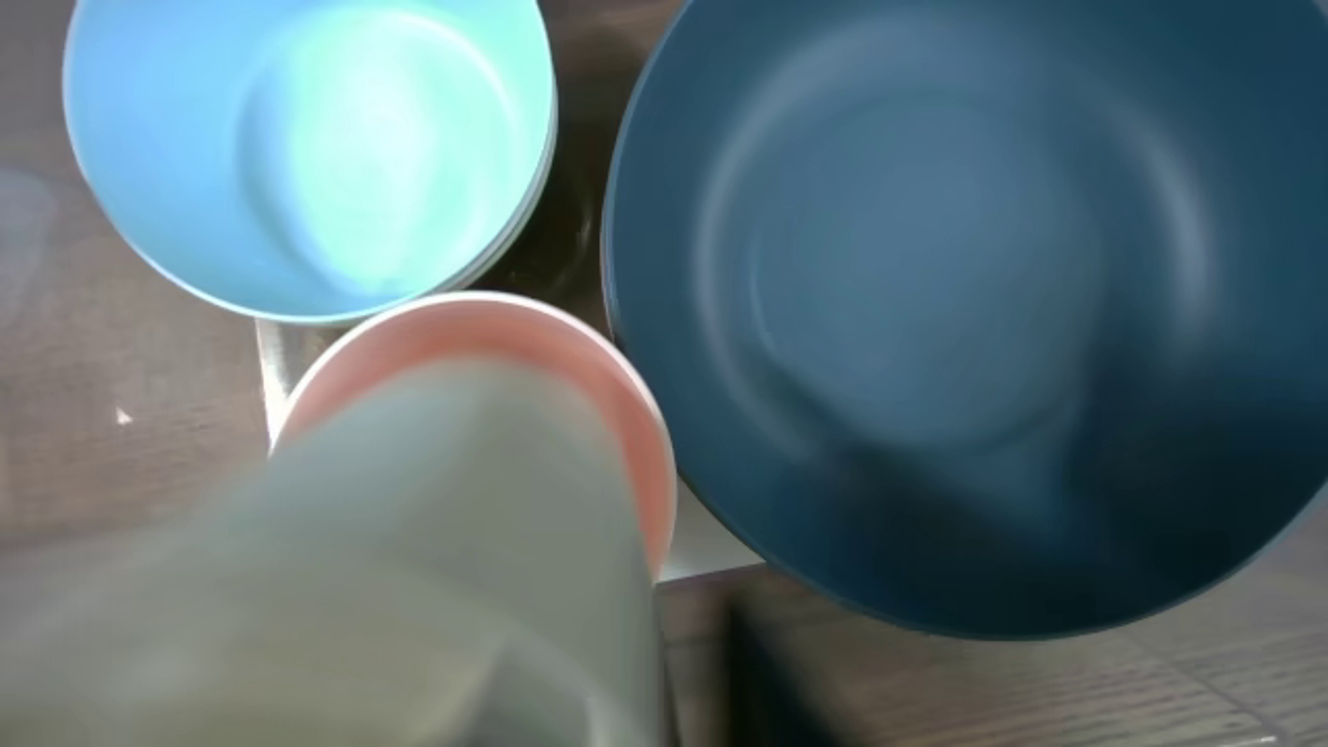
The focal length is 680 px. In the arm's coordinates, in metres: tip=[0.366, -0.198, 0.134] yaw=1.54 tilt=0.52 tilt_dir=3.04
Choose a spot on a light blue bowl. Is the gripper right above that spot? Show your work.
Light blue bowl: at (312, 135)
Going straight down, the gripper lands at: (645, 506)
Error right in the image ~ -0.106 m
Error up in the image ~ 0.114 m
Image right, in the arm's axes = (cos(yaw), sin(yaw)) = (cos(1.54), sin(1.54)) = (0.031, 1.000)
Image up, in the arm's axes = (-sin(yaw), cos(yaw)) = (-1.000, 0.031)
Move = error right * image right + error up * image up = -0.106 * (0.031, 1.000) + 0.114 * (-1.000, 0.031) = (-0.117, -0.102) m
Goal = tip + move = (0.366, -0.198) + (-0.117, -0.102) = (0.249, -0.300) m
Length of the move = sqrt((-0.117)**2 + (-0.102)**2) = 0.155 m
Lined up (within 0.02 m)? 0.155 >= 0.02, so no
